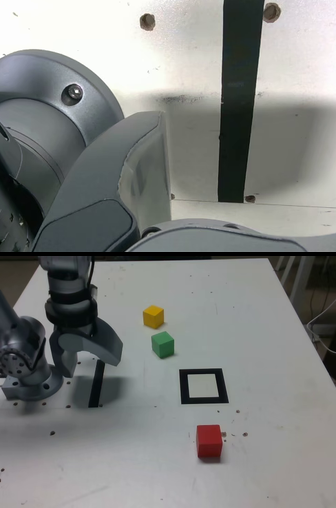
Prompt: Distance, the spot at pixel (58, 9) to the straight black tape strip @ (241, 98)?
[A] 11.7 centimetres
[B] 6.5 centimetres
Response: [A] 11.7 centimetres

Prompt: Straight-line distance, the spot at pixel (1, 200) to the spot at pixel (277, 74)?
[A] 25.0 centimetres
[B] 9.2 centimetres
[C] 15.2 centimetres
[D] 41.1 centimetres
Response: [C] 15.2 centimetres

Prompt: Camera distance of the straight black tape strip @ (241, 98)?
[A] 16.6 centimetres
[B] 27.8 centimetres
Response: [A] 16.6 centimetres

